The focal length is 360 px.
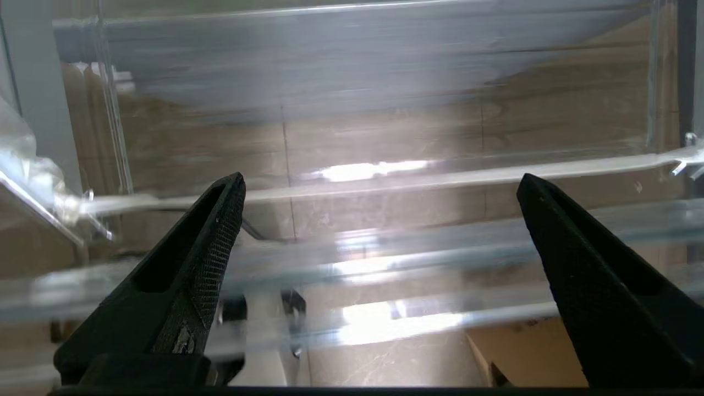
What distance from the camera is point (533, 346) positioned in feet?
3.190
